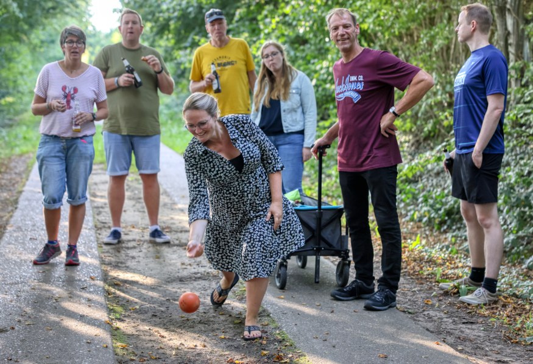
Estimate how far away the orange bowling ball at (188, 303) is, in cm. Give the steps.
Opposite edges: (178, 302), (200, 302)
Physical size ~ 14.7 cm
Size in the image = 200 - 178 = 22 px
Focal length ~ 610 px
Depth = focal length * physical size / size in the image = 610 * 14.7 / 22 = 407.6 cm
